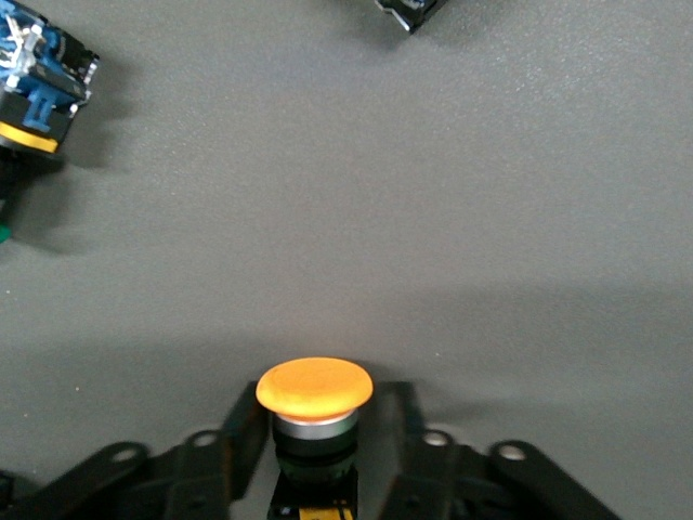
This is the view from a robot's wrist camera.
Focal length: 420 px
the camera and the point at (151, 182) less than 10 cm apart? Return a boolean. false
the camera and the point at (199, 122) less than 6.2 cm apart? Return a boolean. false
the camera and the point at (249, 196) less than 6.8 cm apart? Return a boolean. false
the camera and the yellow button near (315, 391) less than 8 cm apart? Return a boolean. false
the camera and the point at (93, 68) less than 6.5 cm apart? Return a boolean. false
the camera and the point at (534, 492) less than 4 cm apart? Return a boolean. false
